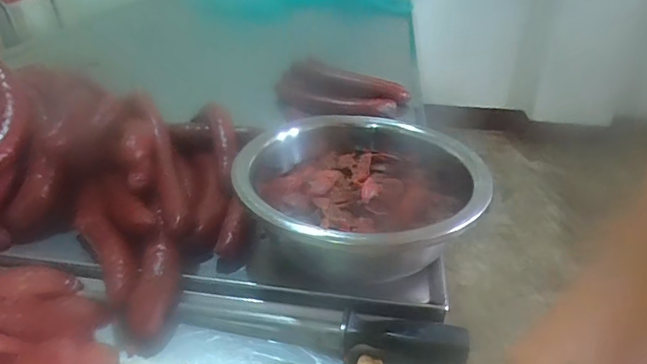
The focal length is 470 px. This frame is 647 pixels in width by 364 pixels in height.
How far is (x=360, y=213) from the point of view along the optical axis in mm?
497

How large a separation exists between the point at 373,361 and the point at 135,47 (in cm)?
119.3

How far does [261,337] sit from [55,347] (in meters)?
0.186

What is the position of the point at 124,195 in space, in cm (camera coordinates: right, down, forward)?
(-24.0, 1.7, 56.1)

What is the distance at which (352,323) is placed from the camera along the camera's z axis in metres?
0.446

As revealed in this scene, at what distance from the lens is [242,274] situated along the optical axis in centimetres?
52.6

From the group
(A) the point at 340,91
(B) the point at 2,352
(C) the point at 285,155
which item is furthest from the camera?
(A) the point at 340,91

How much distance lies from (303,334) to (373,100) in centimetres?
64.0

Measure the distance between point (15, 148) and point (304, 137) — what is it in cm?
35.4

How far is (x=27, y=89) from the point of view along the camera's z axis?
62.8 cm

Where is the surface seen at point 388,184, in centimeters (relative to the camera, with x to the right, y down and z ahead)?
(7.6, 0.2, 54.1)

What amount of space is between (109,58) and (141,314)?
1.158m

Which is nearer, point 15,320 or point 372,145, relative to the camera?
point 15,320

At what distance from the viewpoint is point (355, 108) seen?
983 mm

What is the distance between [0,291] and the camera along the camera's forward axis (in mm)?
488

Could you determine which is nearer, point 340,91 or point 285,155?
point 285,155

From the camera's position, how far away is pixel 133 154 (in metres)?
0.569

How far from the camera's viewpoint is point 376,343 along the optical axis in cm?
44.4

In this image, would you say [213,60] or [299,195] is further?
[213,60]

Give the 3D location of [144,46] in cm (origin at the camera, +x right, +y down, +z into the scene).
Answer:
(-50.1, -38.0, 130.3)

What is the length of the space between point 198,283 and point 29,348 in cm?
16.0

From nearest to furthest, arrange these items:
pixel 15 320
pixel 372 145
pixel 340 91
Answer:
1. pixel 15 320
2. pixel 372 145
3. pixel 340 91

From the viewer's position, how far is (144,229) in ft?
1.629
